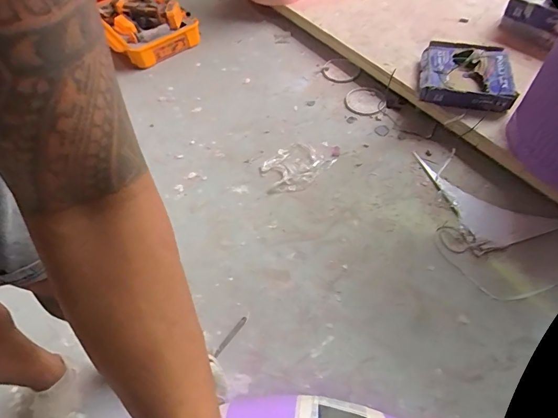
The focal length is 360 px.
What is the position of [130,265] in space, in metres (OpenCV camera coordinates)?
(-0.100, 0.038, 0.243)

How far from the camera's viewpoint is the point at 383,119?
126.7 centimetres

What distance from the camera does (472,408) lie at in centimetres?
77.2

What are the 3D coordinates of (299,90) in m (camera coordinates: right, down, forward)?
(0.081, -0.474, 1.437)

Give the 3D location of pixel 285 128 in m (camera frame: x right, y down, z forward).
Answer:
(0.022, -0.294, 1.299)

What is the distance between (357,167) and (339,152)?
8.9 centimetres

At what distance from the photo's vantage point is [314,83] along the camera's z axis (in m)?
1.445

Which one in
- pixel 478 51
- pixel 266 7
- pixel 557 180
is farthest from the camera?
pixel 266 7

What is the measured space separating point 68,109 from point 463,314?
0.965 meters

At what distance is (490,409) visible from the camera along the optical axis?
0.765m

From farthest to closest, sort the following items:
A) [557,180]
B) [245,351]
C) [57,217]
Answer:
1. [557,180]
2. [245,351]
3. [57,217]

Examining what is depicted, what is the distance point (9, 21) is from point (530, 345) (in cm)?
104.8

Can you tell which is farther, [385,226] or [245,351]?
[385,226]

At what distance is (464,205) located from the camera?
106.5cm

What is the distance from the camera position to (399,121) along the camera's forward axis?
4.127ft

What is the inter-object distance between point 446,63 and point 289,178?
67.9 cm

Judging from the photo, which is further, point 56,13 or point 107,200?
point 107,200

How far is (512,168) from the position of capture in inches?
42.28

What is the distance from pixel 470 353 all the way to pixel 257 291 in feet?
1.750

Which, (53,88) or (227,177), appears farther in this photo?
(227,177)

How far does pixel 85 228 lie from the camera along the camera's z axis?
0.233 meters

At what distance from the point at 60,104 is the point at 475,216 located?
1089 mm

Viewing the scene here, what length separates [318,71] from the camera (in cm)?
145.3
